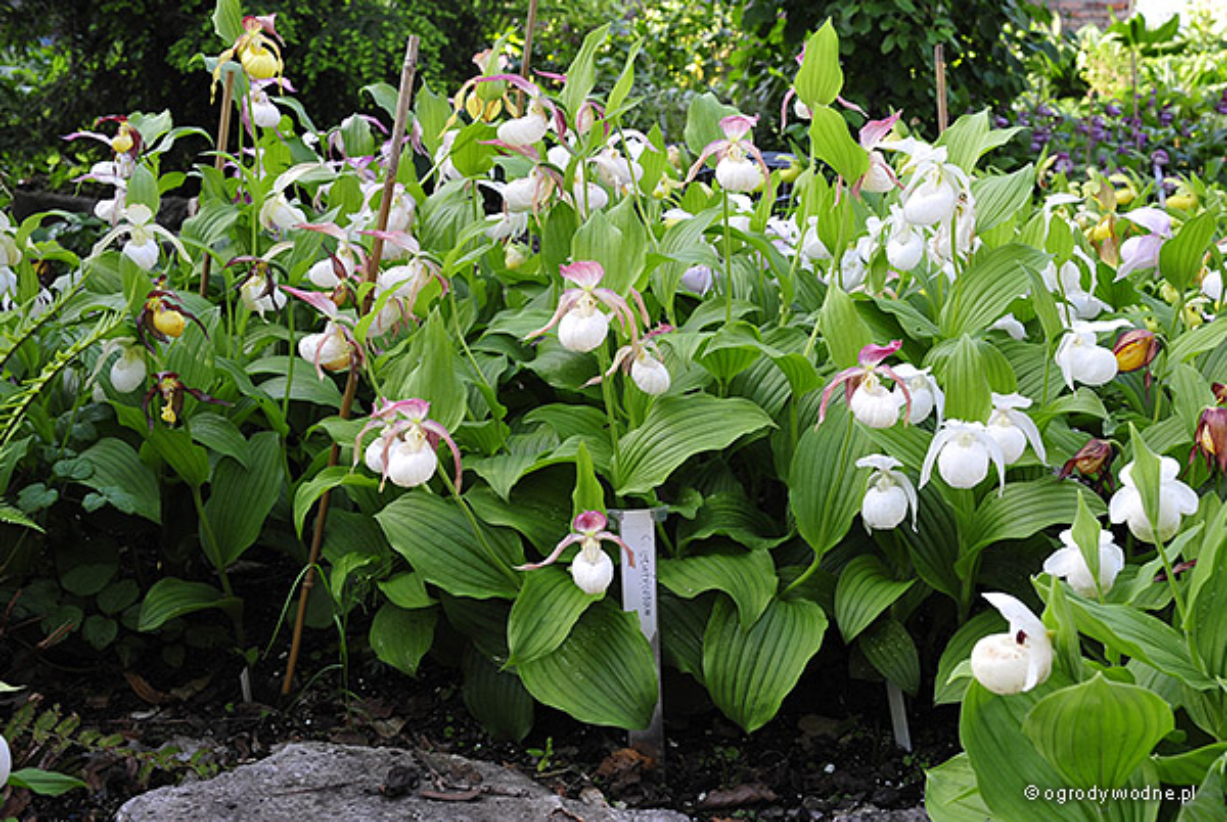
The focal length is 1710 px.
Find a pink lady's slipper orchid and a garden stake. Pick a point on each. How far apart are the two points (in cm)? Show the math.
Pink lady's slipper orchid: at (589, 553), depth ≈ 146.1 cm
Garden stake: at (350, 379), depth ≈ 162.1 cm
Difference in the image plane ≈ 27.4 cm
Depth difference = 162.1 - 146.1 = 16.0 cm
Straight-line distance = sqrt(difference in the image plane^2 + depth difference^2) = sqrt(27.4^2 + 16.0^2) = 31.7 cm
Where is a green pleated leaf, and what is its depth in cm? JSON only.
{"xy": [682, 436], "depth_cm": 157.4}
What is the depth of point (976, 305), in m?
1.670
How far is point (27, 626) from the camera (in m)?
1.718
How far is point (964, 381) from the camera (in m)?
1.467
